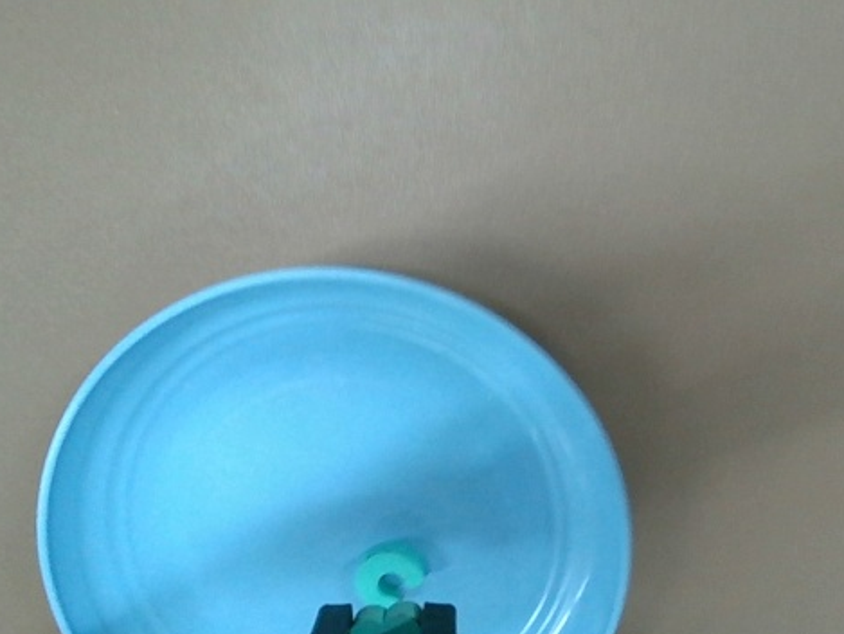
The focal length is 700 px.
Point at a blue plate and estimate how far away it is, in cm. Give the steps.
Location: (301, 418)
Opposite edges: (41, 500), (624, 488)
Apparent size = sqrt((624 - 41)^2 + (500 - 488)^2) = 583 px
Real size: about 18.9 cm
Distance = focal length * real size / apparent size = 700 * 18.9 / 583 = 22.7 cm
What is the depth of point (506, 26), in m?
0.215
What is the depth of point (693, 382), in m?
0.243
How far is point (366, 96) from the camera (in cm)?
22.0
